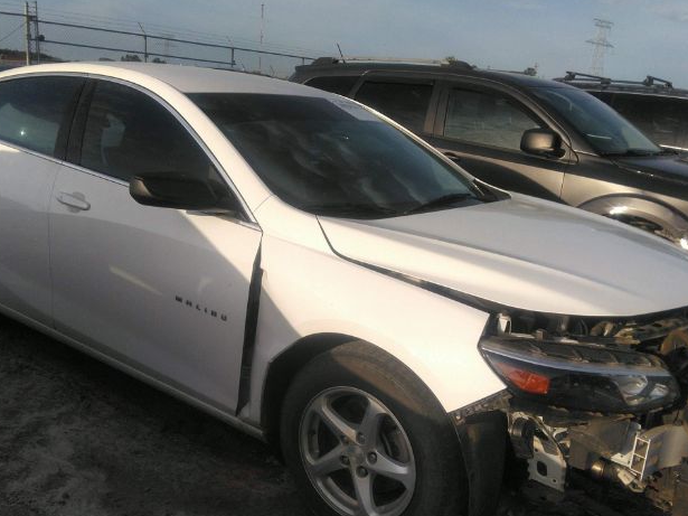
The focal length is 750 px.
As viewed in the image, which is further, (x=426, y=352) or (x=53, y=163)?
(x=53, y=163)

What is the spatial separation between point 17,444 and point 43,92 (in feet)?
5.97

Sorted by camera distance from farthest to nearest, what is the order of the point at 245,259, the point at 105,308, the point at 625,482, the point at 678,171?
the point at 678,171 → the point at 105,308 → the point at 245,259 → the point at 625,482

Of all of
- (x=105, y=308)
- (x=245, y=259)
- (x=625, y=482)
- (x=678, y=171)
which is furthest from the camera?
(x=678, y=171)

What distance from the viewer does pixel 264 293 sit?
9.08 ft

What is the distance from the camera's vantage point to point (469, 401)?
228 cm

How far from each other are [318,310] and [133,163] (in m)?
1.28

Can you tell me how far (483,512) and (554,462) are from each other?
10.8 inches

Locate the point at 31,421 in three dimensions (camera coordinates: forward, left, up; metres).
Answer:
(3.44, 1.46, -0.77)

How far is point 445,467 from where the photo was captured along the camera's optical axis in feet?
7.76

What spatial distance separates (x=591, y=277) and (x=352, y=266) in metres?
0.82

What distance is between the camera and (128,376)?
4.05m

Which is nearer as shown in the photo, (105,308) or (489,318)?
(489,318)

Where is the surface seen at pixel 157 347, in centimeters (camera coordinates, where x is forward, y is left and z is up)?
(316, 80, -38)

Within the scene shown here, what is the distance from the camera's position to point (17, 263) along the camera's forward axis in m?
3.74

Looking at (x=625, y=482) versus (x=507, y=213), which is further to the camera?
(x=507, y=213)

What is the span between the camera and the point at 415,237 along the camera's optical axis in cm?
274

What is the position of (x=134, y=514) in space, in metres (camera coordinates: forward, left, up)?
(2.80, 0.80, -0.98)

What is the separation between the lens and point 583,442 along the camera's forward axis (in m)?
2.28

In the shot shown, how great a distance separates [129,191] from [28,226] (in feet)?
2.51

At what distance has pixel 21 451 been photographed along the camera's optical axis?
3173 mm

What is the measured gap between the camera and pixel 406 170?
3595mm

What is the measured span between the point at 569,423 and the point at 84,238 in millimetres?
2237
